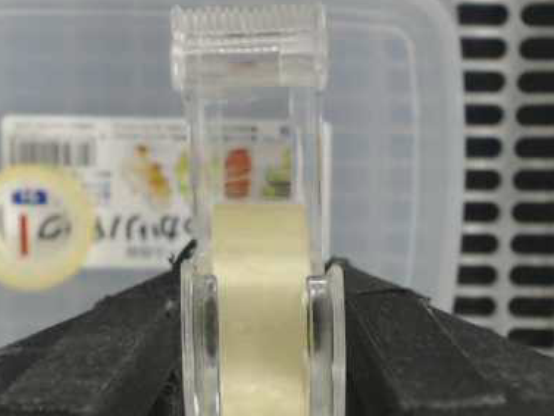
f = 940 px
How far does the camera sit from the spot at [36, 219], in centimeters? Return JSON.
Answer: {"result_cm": 33.0}
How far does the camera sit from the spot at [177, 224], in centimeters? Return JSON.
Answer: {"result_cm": 33.3}
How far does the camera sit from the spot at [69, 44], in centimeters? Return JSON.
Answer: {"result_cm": 32.6}
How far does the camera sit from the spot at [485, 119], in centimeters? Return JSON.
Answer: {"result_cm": 42.2}
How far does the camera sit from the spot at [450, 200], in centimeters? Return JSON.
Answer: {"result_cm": 33.9}
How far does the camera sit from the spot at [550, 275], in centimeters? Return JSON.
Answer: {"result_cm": 43.0}
